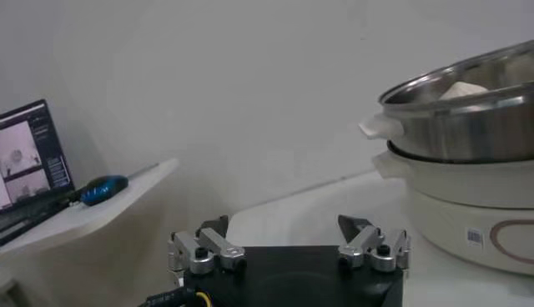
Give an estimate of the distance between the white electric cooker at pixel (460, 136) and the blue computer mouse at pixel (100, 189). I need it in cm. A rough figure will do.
53
